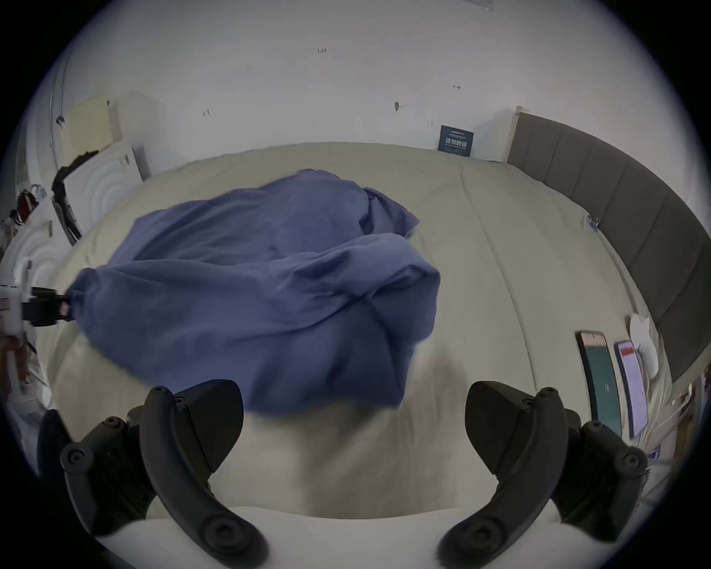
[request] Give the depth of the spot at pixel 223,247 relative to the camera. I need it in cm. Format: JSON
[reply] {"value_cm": 22.7}
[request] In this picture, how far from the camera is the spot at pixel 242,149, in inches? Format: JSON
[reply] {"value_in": 33.3}
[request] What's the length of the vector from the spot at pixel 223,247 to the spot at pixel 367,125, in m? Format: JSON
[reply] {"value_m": 0.918}
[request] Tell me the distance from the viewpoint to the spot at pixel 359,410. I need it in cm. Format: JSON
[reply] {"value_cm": 13.1}
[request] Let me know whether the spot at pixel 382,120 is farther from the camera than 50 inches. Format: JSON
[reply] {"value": false}
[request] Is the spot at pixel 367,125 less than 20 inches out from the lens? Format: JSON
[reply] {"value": false}
